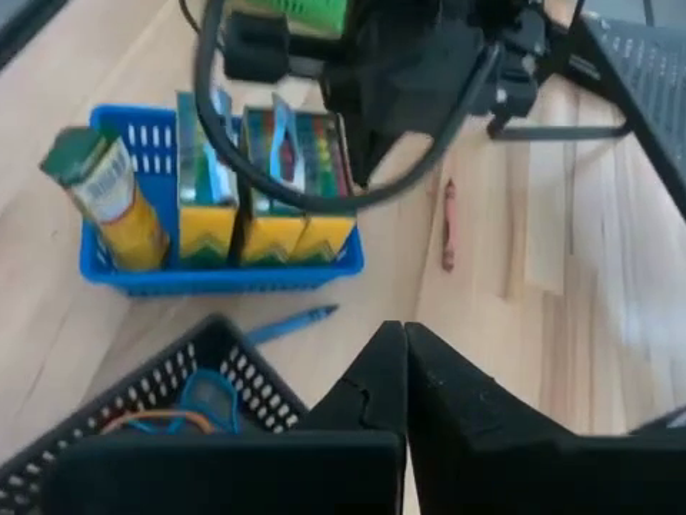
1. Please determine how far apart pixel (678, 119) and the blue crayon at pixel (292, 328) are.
31.9cm
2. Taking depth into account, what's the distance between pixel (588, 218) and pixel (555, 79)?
19.8cm
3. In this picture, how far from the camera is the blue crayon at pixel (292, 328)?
31.6cm
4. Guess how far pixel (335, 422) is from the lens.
6.1cm
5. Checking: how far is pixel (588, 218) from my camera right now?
46.2cm
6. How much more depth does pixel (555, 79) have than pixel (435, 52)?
33.7cm
